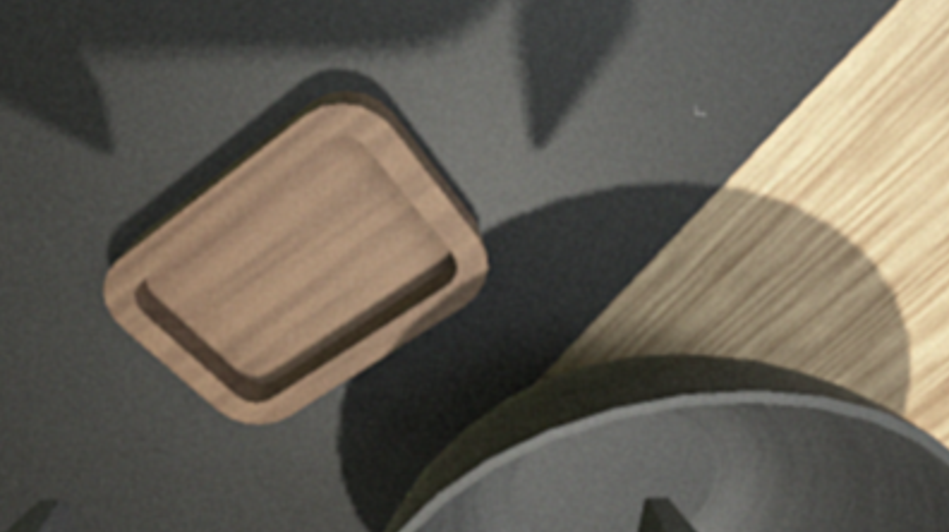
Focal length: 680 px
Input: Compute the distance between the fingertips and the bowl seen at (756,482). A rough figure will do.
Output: Distance is 7 inches.
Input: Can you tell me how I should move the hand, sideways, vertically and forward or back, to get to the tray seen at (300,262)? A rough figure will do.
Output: 1 inch to the left, 0 inches up and 4 inches forward from the fingertips.
